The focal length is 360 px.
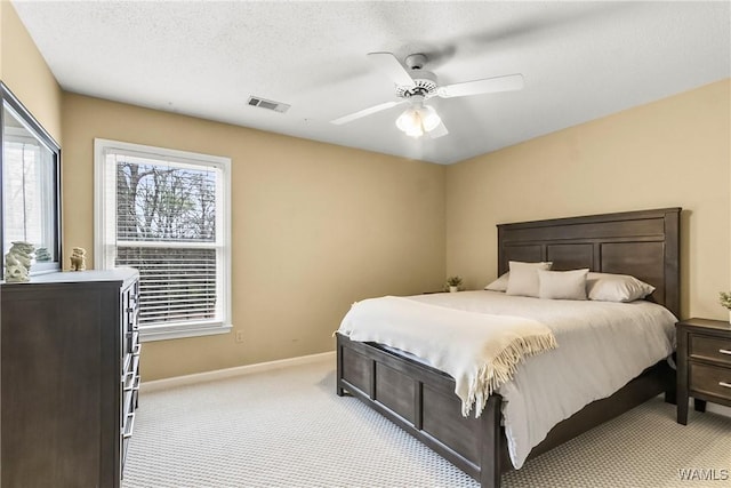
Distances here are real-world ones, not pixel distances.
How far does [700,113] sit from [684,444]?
8.38 ft

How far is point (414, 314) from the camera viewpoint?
2.56m

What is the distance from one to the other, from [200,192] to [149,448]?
7.41ft

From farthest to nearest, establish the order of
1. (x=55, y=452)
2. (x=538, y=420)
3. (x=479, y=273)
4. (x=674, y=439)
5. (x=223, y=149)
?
(x=479, y=273), (x=223, y=149), (x=674, y=439), (x=538, y=420), (x=55, y=452)

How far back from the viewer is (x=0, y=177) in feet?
5.64

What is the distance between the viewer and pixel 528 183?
433 cm

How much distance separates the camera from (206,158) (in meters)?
3.63

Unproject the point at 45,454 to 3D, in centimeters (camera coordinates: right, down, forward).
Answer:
(-136, 89, 154)

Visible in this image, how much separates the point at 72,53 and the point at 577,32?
3262 mm

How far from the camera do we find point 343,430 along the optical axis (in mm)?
2611

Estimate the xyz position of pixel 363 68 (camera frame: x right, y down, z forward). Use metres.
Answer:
(-0.01, -1.28, 2.63)

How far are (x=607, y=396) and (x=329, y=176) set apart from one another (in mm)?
3402

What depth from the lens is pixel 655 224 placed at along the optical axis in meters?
3.21

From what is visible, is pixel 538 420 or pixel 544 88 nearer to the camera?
pixel 538 420

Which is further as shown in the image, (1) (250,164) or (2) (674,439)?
(1) (250,164)

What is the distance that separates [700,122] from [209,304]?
4690 mm

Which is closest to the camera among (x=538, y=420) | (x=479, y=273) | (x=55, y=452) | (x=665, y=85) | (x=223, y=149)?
(x=55, y=452)

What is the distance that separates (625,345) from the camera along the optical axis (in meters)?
2.57

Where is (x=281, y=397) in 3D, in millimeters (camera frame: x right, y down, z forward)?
(-740, 1349, 3197)

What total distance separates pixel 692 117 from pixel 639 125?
39 cm

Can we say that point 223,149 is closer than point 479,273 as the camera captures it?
Yes

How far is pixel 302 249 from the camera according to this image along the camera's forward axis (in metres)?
4.22

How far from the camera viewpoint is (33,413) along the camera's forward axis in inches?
59.9
